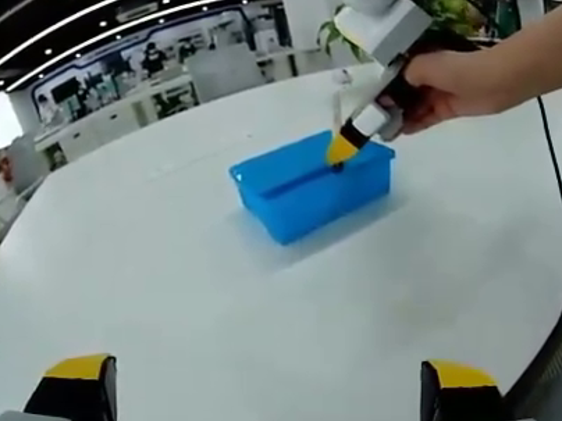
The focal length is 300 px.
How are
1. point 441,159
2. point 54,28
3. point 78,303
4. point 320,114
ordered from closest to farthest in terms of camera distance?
1. point 78,303
2. point 441,159
3. point 320,114
4. point 54,28

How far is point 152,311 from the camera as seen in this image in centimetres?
25.5

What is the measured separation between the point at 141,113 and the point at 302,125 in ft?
8.52

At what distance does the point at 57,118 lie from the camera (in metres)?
3.73

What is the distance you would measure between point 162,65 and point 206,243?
4.74 meters

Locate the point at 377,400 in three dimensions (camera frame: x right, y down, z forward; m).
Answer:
(0.064, 0.123, 0.154)

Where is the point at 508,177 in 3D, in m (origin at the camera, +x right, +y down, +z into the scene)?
(0.315, -0.048, 0.315)

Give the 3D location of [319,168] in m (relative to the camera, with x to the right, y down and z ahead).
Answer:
(0.054, -0.058, 0.407)

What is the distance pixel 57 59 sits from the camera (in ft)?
11.12

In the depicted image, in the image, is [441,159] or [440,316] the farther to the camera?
[441,159]

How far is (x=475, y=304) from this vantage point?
19.1 centimetres

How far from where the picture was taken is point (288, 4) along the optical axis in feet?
8.99

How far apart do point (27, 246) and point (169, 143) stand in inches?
16.92

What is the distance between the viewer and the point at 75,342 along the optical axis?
0.753ft

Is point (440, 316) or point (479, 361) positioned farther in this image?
point (440, 316)

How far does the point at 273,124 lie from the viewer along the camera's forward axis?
633 mm

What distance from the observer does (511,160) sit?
0.35 m

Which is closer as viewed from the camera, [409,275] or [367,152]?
[409,275]

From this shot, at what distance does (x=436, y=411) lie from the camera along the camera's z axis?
2.65 inches

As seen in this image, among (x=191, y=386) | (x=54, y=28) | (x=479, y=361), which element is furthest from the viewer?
(x=54, y=28)

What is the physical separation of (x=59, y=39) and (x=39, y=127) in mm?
1591

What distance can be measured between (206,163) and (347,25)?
38.0 centimetres

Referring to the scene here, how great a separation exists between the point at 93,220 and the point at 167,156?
235 millimetres
